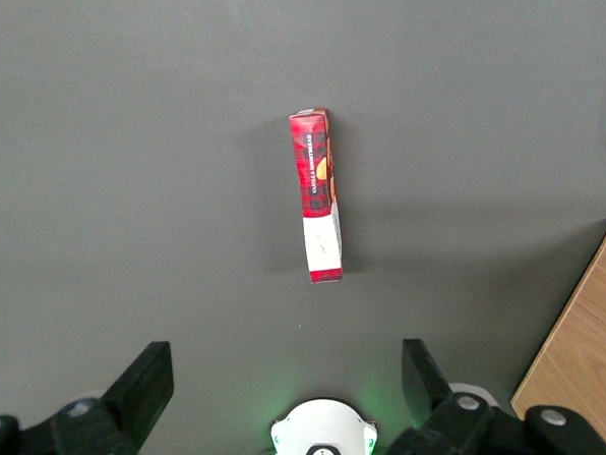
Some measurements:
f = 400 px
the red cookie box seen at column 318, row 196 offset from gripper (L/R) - right 21 millimetres
